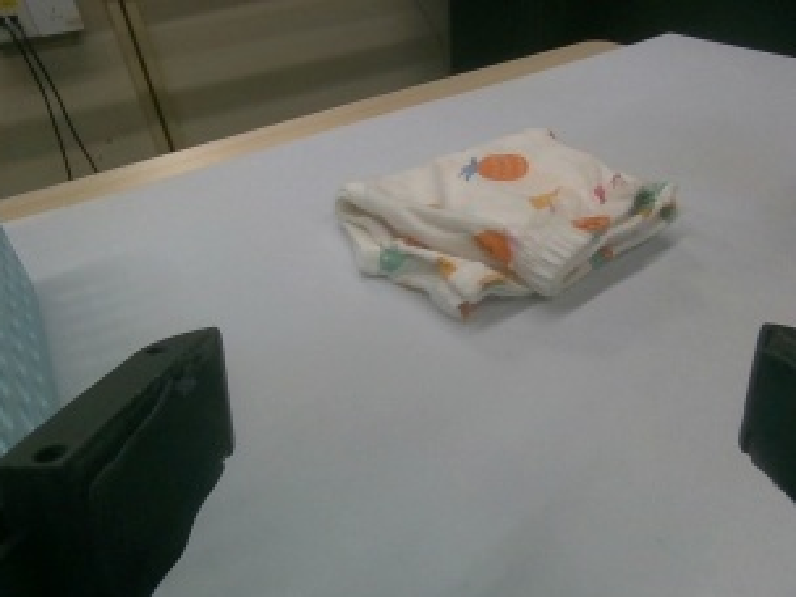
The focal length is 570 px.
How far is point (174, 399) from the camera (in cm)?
7.9
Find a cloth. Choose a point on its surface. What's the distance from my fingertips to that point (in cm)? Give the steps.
Where the fingertips would meet: at (478, 352), depth ≈ 11.4 cm
Cloth: at (496, 221), depth ≈ 26.2 cm
Forward = object depth - fingertip depth = 26.2 - 11.4 = 14.8 cm
Right of the fingertips ≈ 2.1 cm
Down from the fingertips ≈ -5.0 cm
Total distance = √(forward² + right² + down²) = √(14.8² + 2.1² + (-5.0)²) = 15.8 cm
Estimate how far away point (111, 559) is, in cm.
6.4
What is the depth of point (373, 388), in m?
0.223
